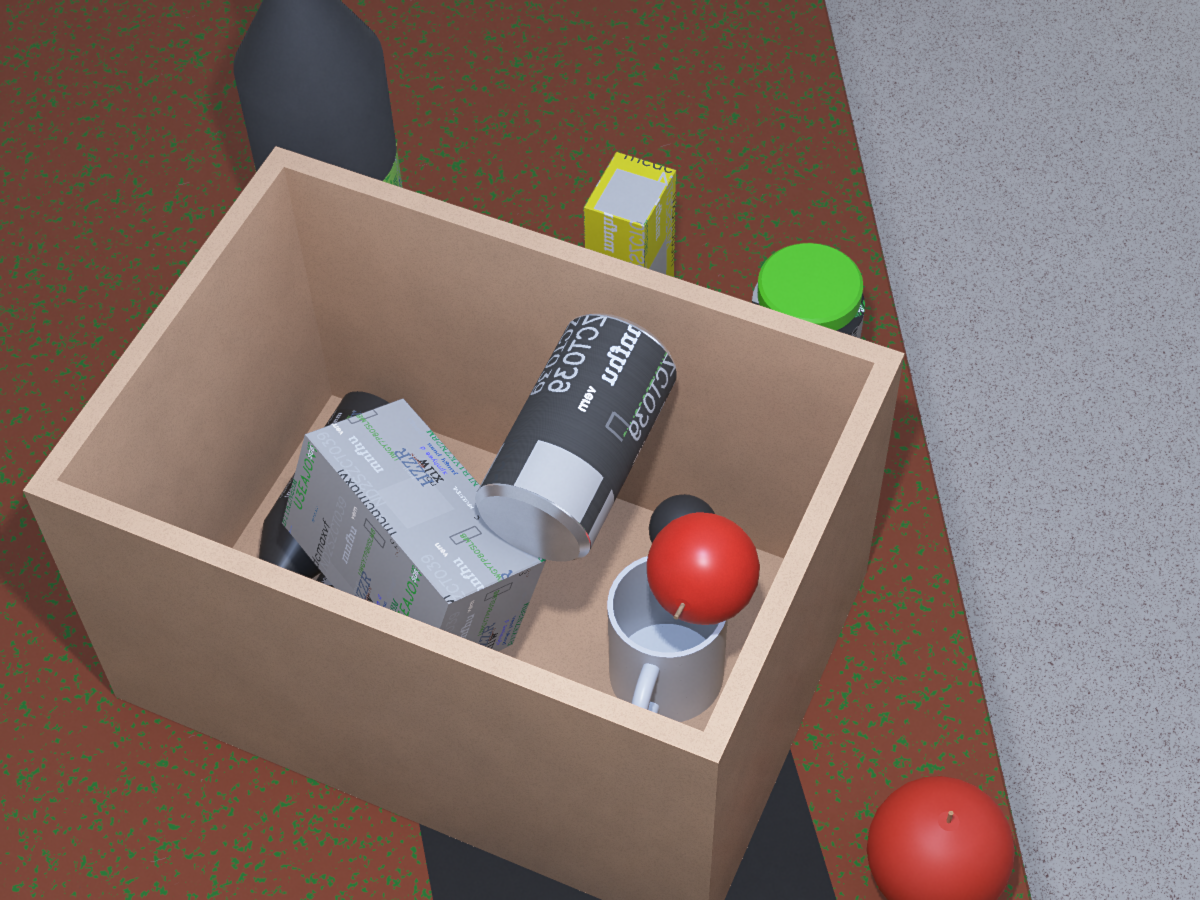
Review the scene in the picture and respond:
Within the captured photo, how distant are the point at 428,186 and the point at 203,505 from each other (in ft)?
1.13

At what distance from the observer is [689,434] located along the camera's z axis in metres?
1.18

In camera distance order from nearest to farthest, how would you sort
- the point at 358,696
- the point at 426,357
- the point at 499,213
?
the point at 358,696
the point at 426,357
the point at 499,213

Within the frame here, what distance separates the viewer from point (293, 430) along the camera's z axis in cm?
127.9

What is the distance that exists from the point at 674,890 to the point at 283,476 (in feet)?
1.29

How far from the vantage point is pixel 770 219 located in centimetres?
140.7

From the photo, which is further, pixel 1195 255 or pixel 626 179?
pixel 1195 255

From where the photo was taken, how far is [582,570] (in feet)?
4.06

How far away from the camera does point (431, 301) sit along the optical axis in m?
1.18

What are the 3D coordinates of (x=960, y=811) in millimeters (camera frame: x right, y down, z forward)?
(192, 192, 1067)

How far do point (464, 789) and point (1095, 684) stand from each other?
122.2 cm

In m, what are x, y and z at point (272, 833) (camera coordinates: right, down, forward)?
(-0.187, 0.219, 1.145)

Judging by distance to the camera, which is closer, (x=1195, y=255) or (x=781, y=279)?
(x=781, y=279)

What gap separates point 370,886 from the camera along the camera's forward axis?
1125mm

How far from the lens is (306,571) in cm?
120.6

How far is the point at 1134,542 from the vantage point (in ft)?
7.35

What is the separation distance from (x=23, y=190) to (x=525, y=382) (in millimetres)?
455
